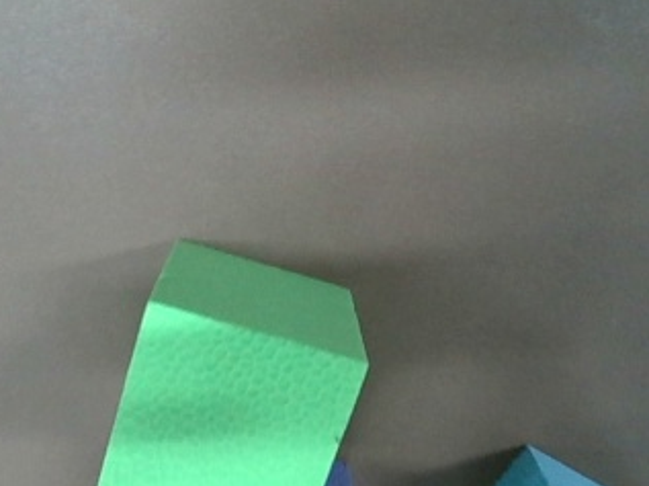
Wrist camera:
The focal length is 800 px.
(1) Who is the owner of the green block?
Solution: The photo cannot tell.
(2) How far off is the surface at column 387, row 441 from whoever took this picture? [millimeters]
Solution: Approximately 284 mm
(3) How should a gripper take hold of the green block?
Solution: Gently, by two opposite sides.
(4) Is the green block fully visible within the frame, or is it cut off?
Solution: It is cut off by the bottom edge of the photo.
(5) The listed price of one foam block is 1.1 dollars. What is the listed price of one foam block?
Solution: 1.1 dollars.
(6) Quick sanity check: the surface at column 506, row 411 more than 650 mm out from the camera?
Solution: No
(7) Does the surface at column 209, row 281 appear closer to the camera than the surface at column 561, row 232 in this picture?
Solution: Yes
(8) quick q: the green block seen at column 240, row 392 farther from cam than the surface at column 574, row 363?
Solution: No
